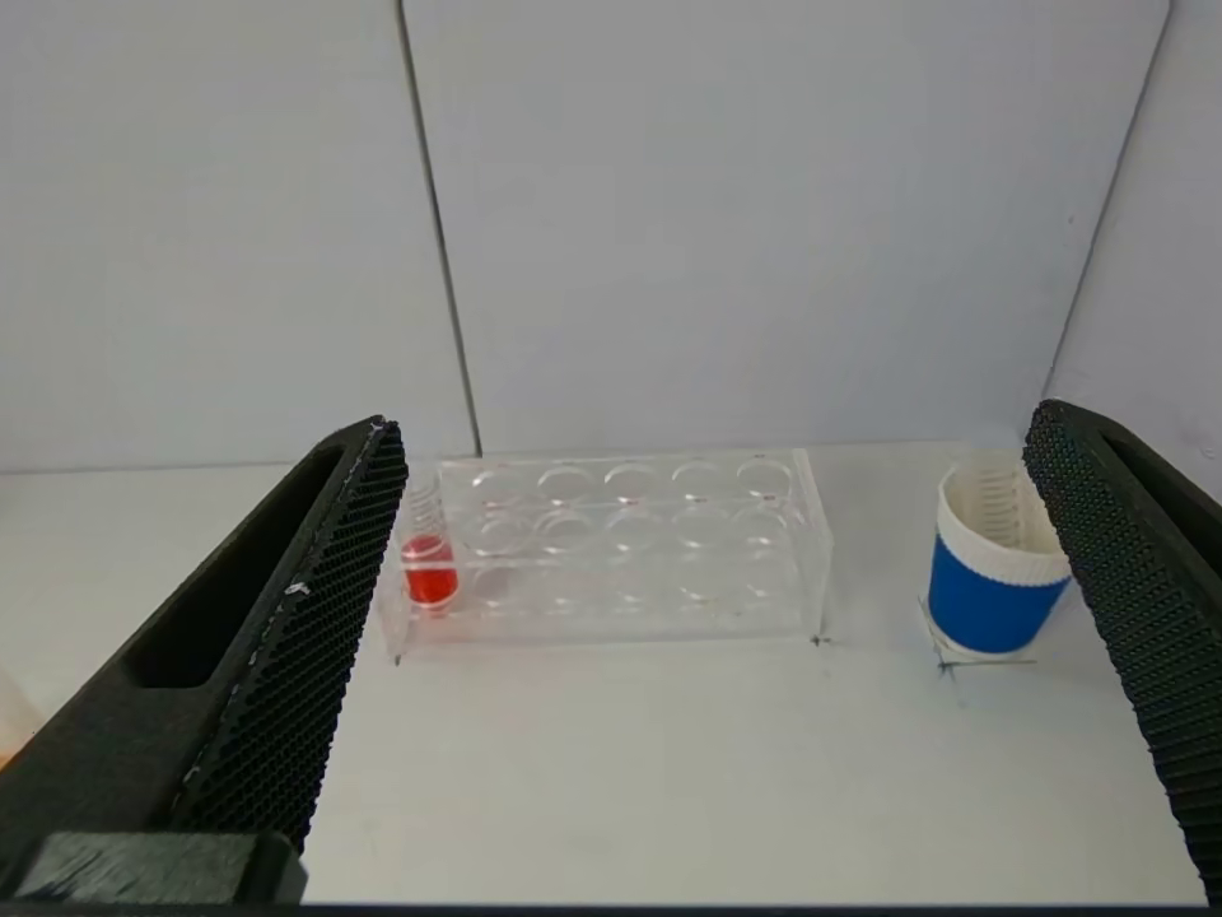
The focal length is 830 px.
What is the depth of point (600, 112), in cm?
44.6
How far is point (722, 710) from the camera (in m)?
0.423
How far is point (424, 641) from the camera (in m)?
0.459
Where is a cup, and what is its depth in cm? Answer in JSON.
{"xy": [998, 575], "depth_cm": 39.6}
